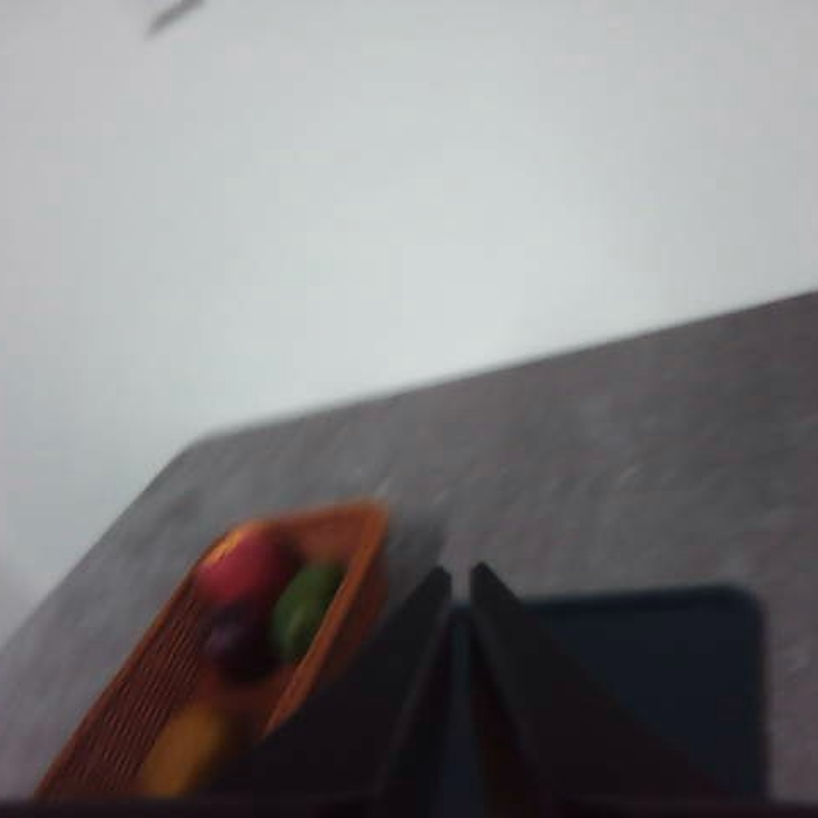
Horizontal alignment with the plate at (648,673) requires moving which way, left or right? -> right
Am I supposed to move up or down in my camera frame to point at the plate at (648,673)? -> down
